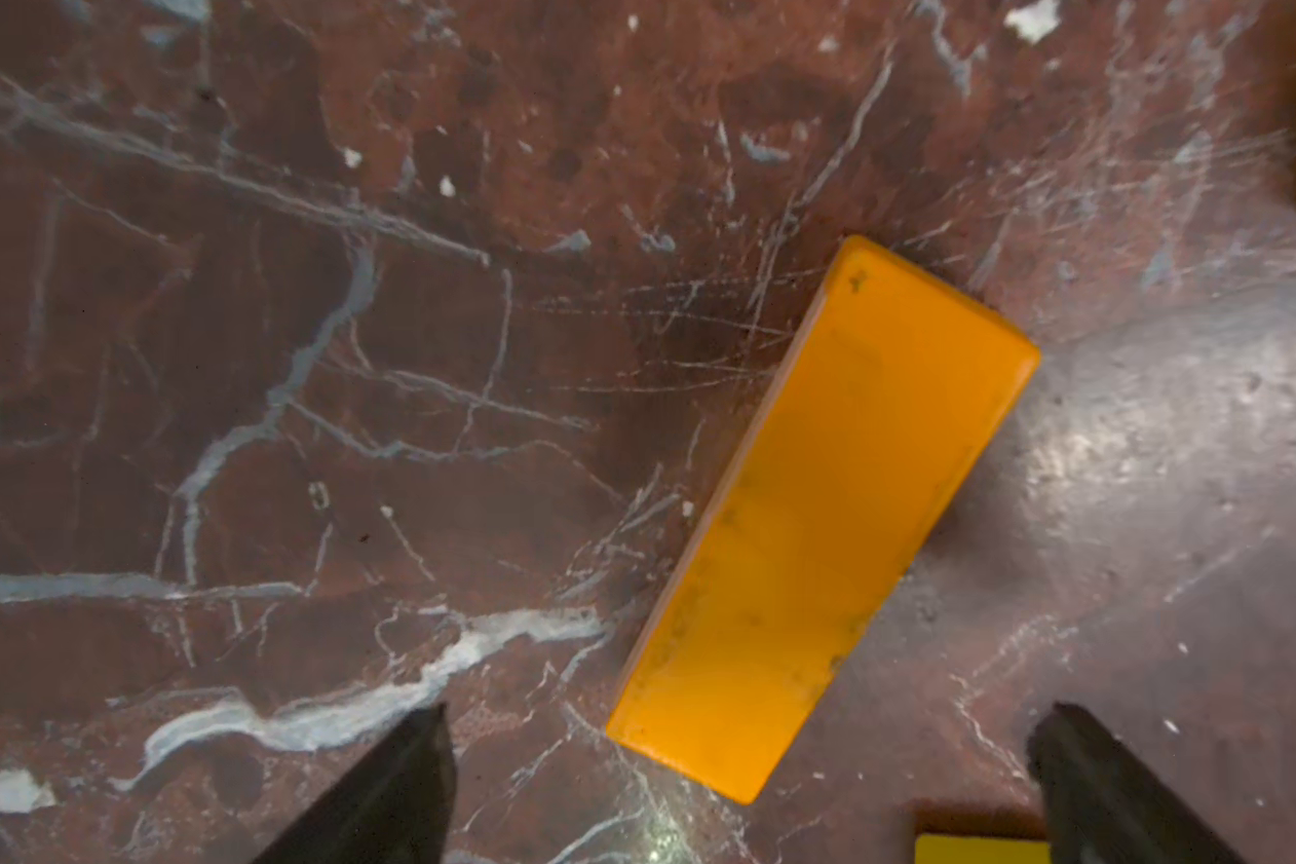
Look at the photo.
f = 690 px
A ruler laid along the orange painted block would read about 8.7cm.
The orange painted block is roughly 2.9cm across.
